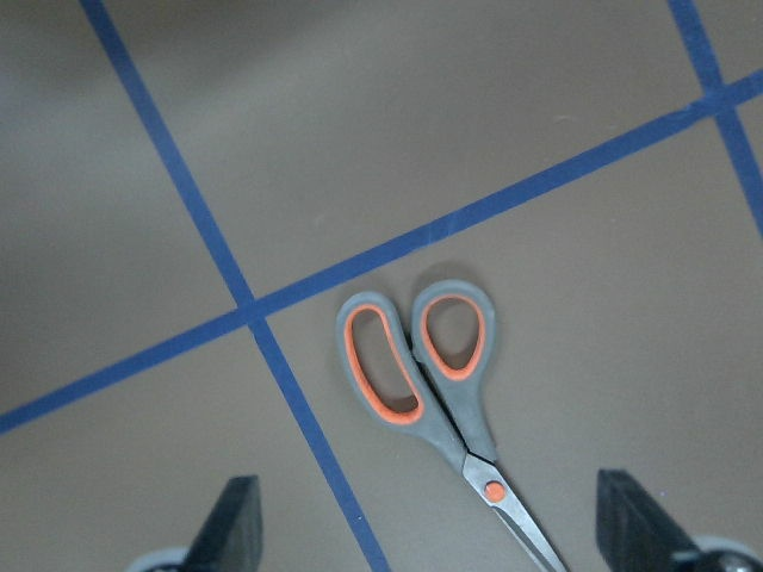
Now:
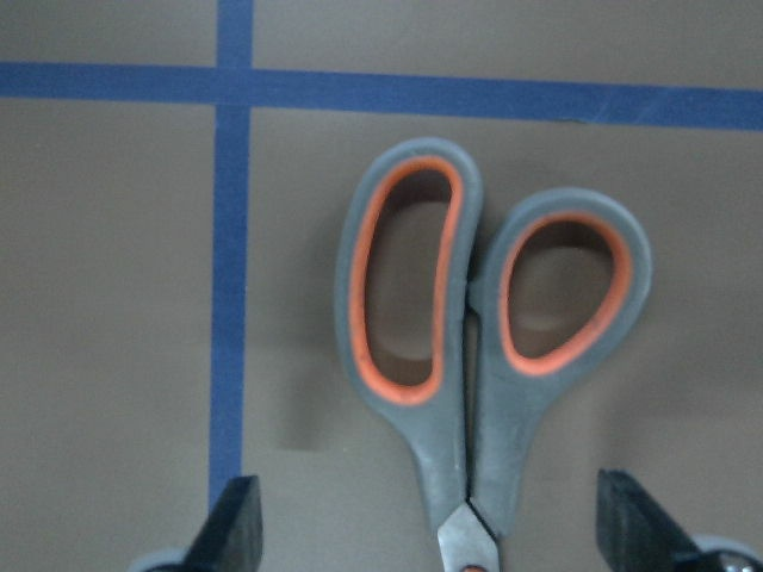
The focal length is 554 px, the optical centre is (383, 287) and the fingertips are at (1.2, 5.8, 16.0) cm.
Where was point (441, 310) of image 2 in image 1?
[405, 370]
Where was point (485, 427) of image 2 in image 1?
[455, 413]
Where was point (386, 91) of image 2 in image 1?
[325, 277]
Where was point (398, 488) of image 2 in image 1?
[434, 462]
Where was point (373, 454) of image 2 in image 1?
[413, 453]
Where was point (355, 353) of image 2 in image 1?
[376, 410]
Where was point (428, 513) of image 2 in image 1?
[453, 467]
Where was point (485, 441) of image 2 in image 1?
[459, 420]
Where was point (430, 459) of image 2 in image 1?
[439, 441]
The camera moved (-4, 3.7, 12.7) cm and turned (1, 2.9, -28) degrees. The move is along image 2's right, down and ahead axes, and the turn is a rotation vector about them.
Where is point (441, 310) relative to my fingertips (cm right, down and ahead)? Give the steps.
Match in image 1: (405, 370)
Lens distortion: small
With the camera's turn undone = (405, 370) rotated by (-1, -2.9, 28) degrees = (334, 374)
Disparity in x = 334 − 441 = -107 px
Pixels from centre = 334 − 383 = -49 px
Depth = (focal length × move right − pixels from centre × move ahead) ÷ disparity = (554 × (-4) − (-49) × 12.7) ÷ (-107) = (-2216 − (-622.3)) ÷ (-107) = -1593.7 ÷ (-107) = 14.9 cm
Right of the camera = (x − centre x) × depth ÷ focal length = (441 − 383) × 14.9 ÷ 554 = 1.6 cm
Down from the camera = (y − centre y) × depth ÷ focal length = (310 − 287) × 14.9 ÷ 554 = 0.6 cm
Offset = (right, down, depth) − fingertips = (1.6, 0.6, 14.9) − (1.2, 5.8, 16.0) = (0.4, -5.2, -1.1) cm
If I closed now, would that point be between the fingertips? no
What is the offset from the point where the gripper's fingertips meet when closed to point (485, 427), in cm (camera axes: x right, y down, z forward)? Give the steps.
Match in image 1: (455, 413)
Lens distortion: small
With the camera's turn undone = (455, 413) rotated by (-1, -2.9, 28) degrees = (358, 435)
Disparity in x = 358 − 485 = -127 px
Pixels from centre = 358 − 383 = -25 px
Depth = (focal length × move right − pixels from centre × move ahead) ÷ disparity = (554 × (-4) − (-25) × 12.7) ÷ (-127) = (-2216 − (-317.5)) ÷ (-127) = -1898.5 ÷ (-127) = 14.9 cm
Right of the camera = (x − centre x) × depth ÷ focal length = (485 − 383) × 14.9 ÷ 554 = 2.7 cm
Down from the camera = (y − centre y) × depth ÷ focal length = (427 − 287) × 14.9 ÷ 554 = 3.8 cm
Offset = (right, down, depth) − fingertips = (2.7, 3.8, 14.9) − (1.2, 5.8, 16.0) = (1.5, -2.0, -1.1) cm
If I closed now, would that point be between the fingertips? no
